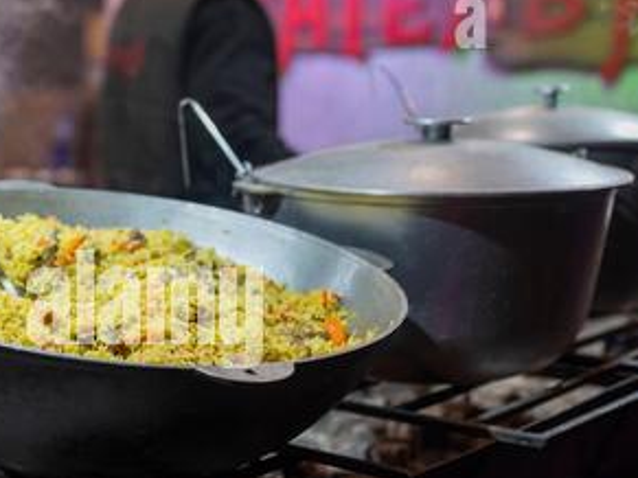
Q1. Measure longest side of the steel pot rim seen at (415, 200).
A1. Around 1.5 feet

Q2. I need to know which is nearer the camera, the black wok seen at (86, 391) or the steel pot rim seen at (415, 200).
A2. The black wok

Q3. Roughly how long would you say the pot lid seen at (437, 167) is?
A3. Around 1.4 feet

